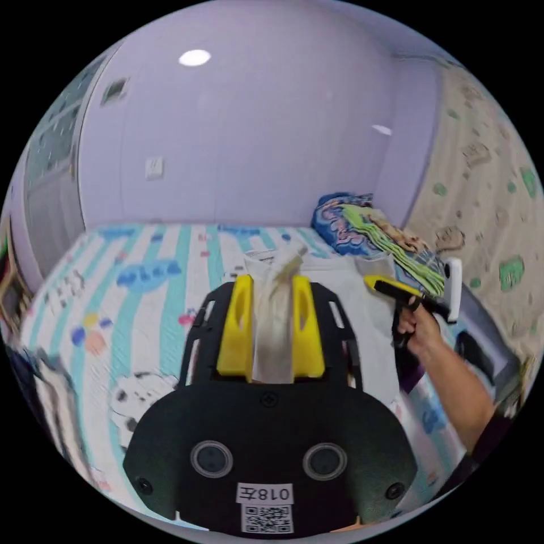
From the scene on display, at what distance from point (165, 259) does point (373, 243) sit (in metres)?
1.101

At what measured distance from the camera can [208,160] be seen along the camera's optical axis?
0.719 meters

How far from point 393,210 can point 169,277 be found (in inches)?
64.65

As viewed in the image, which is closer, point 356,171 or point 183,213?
point 183,213

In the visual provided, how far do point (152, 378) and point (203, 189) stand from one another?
3.127ft

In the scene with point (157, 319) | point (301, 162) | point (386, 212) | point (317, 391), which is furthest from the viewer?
point (386, 212)

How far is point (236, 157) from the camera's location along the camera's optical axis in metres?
0.767

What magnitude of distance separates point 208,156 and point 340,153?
3.094 ft

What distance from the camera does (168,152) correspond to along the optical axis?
1.949 feet

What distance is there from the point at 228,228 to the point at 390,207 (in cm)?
136.0

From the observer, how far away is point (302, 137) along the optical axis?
31.31 inches

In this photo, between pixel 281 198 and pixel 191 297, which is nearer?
pixel 191 297

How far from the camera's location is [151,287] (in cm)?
44.7

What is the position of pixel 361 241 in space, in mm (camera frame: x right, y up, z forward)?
(542, 224, 885)

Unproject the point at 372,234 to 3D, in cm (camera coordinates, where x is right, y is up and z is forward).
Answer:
(60.8, 26.4, 86.2)

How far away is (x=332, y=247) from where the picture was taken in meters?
1.024

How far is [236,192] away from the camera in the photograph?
903mm

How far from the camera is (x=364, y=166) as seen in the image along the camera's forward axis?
1057mm

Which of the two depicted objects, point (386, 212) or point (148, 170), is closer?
point (148, 170)

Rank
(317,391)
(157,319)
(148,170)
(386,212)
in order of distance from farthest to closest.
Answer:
(386,212) → (148,170) → (157,319) → (317,391)

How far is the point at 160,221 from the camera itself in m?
0.821

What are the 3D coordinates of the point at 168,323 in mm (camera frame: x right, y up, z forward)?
(-290, -127, 368)
